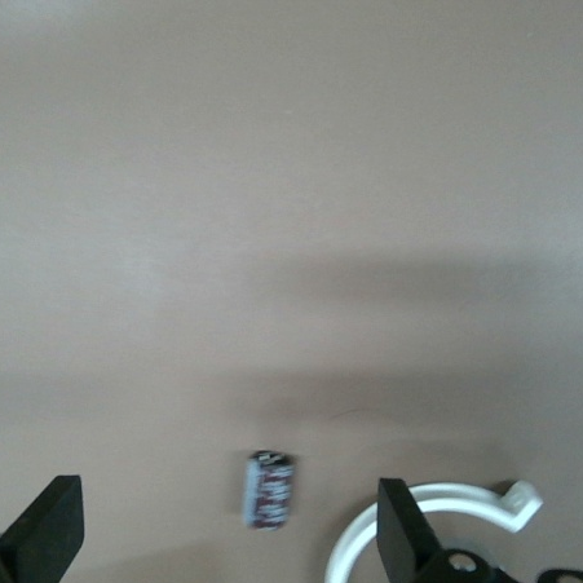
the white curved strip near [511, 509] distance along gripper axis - 16.8cm
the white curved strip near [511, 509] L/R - Right
